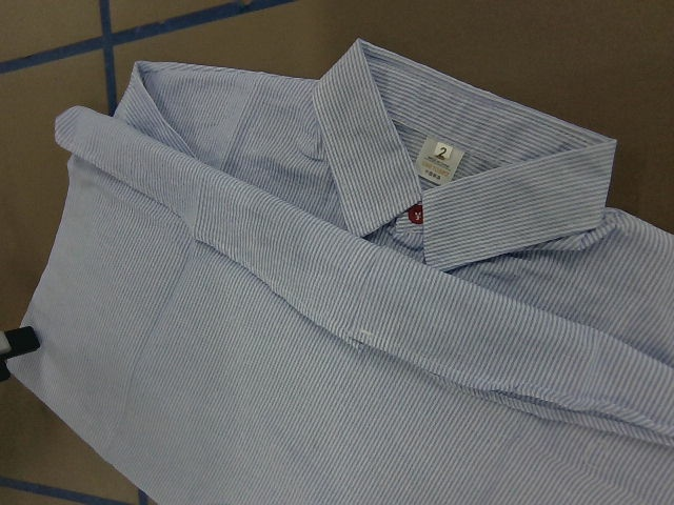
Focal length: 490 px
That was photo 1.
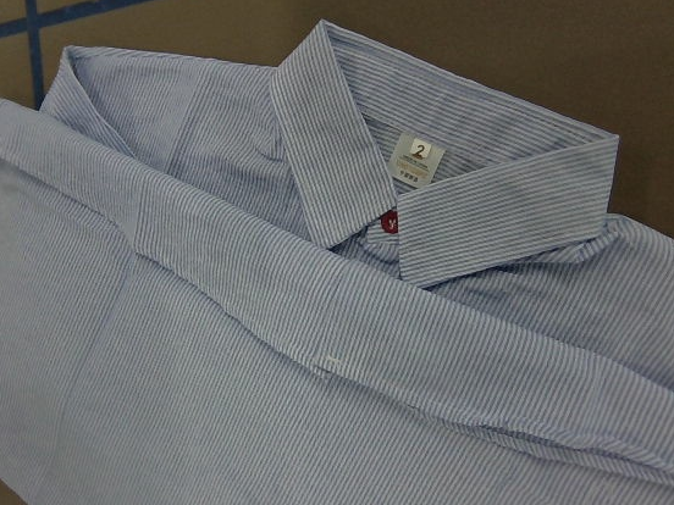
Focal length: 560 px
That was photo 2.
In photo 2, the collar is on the right.
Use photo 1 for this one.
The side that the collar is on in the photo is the right.
